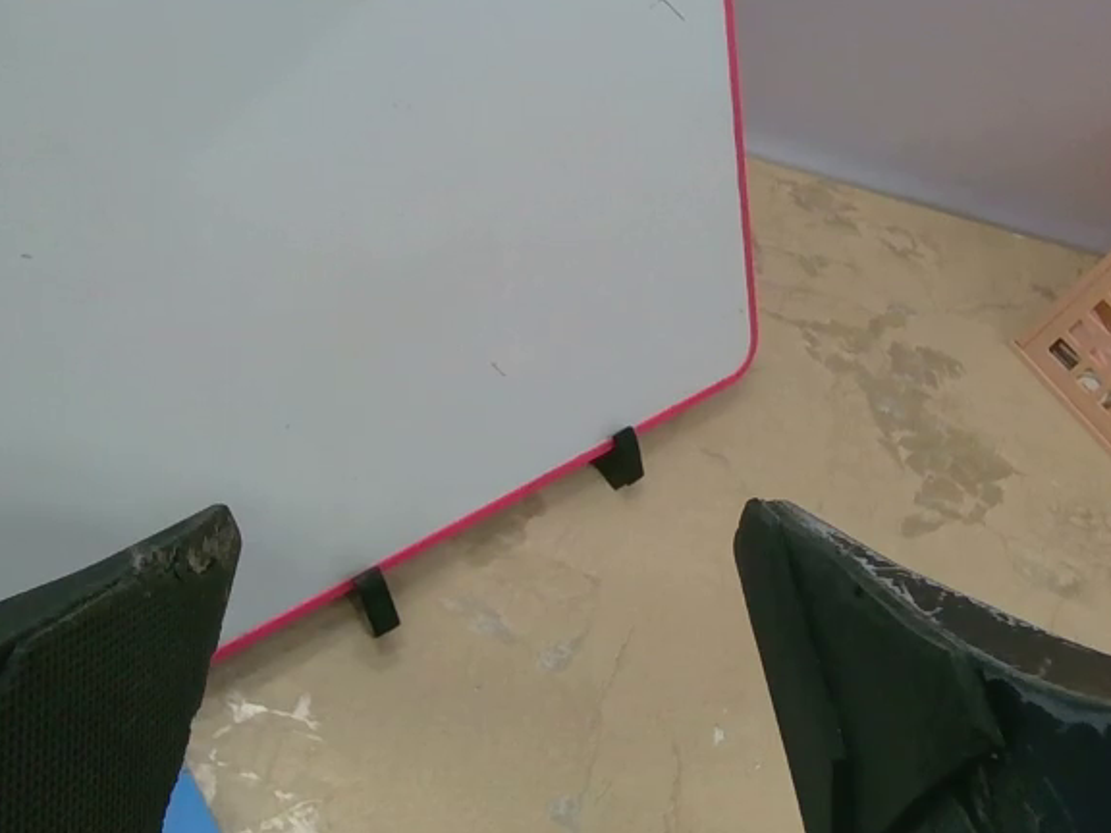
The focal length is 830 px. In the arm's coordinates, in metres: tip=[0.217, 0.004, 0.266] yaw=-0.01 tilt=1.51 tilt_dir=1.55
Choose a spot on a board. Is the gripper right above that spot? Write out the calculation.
Board: pixel (230, 211)
Going straight down, the gripper lands at: (386, 822)
Gap right in the picture ≈ -0.092 m
Gap up in the picture ≈ 0.168 m
Picture right, in the arm's axes = (cos(yaw), sin(yaw)) = (cos(-0.01), sin(-0.01)) = (1.000, -0.010)
Picture up, in the arm's axes = (-sin(yaw), cos(yaw)) = (0.010, 1.000)
Move = gap right * picture right + gap up * picture up = -0.092 * (1.000, -0.010) + 0.168 * (0.010, 1.000) = (-0.090, 0.169) m
Goal = tip + move = (0.217, 0.004) + (-0.090, 0.169) = (0.127, 0.173) m
Length of the move = sqrt((-0.090)^2 + 0.169^2) = 0.191 m
Lined up (within 0.02 m)? 0.191 >= 0.02, so no
